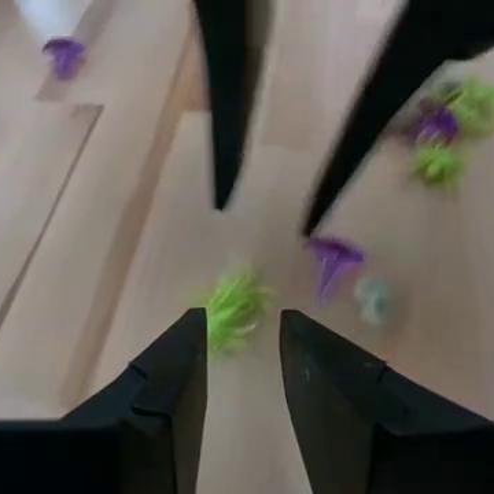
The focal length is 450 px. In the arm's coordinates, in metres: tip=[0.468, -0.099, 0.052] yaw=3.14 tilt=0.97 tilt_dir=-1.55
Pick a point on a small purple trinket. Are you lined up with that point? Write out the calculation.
Small purple trinket: pixel (65, 50)
Where the gripper would land if lowered straight down: (240, 396)
Error right in the image ≈ -0.094 m
Error up in the image ≈ 0.202 m
Image right, in the arm's axes = (cos(yaw), sin(yaw)) = (cos(3.14), sin(3.14)) = (-1.000, 0.002)
Image up, in the arm's axes = (-sin(yaw), cos(yaw)) = (-0.002, -1.000)
Move = error right * image right + error up * image up = -0.094 * (-1.000, 0.002) + 0.202 * (-0.002, -1.000) = (0.094, -0.202) m
New position = tip + move = (0.468, -0.099) + (0.094, -0.202) = (0.562, -0.301) m
Distance to move = sqrt(0.094^2 + (-0.202)^2) = 0.223 m
Lined up (within 0.02 m)? 0.223 >= 0.02, so no
